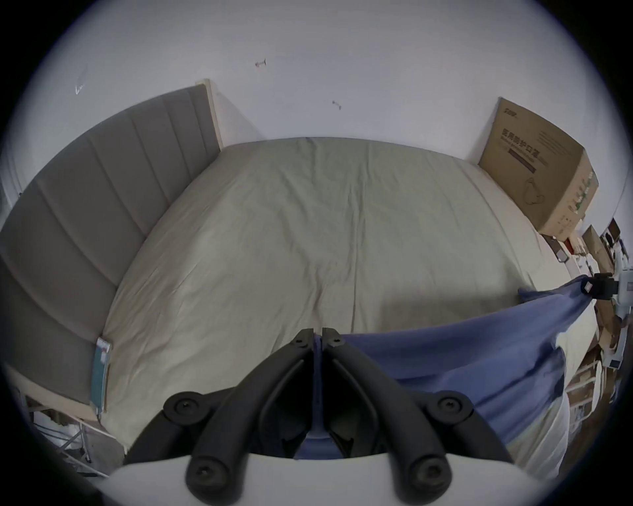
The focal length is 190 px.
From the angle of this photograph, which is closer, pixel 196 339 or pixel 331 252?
pixel 196 339

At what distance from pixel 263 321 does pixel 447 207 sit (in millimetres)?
549

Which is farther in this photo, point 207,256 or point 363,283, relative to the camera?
point 207,256

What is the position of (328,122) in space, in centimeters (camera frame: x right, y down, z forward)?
(5.6, -61.4, 73.6)

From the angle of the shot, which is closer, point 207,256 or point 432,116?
point 207,256

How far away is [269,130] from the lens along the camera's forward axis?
0.761m

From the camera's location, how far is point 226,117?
2.242ft

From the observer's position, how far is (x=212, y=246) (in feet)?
1.160

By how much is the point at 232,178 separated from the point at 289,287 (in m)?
0.444

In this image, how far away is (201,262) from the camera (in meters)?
0.329

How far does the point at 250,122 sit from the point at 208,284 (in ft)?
2.674

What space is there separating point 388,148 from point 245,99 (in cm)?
69.5

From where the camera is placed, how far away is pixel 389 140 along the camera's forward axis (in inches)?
30.99

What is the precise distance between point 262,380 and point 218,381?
8.80 inches

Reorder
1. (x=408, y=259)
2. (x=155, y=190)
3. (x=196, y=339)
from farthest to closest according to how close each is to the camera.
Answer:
(x=155, y=190), (x=408, y=259), (x=196, y=339)

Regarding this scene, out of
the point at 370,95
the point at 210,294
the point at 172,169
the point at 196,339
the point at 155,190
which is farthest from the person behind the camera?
the point at 370,95

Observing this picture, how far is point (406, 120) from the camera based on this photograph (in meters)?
0.689

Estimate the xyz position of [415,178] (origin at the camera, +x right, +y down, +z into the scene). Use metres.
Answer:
(0.333, -0.255, 0.542)

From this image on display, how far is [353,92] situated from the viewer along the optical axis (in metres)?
0.614

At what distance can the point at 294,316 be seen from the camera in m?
0.268

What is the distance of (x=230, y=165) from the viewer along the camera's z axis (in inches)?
24.21

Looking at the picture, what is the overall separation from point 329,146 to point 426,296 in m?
0.669

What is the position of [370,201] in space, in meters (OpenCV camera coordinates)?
(0.133, -0.131, 0.444)
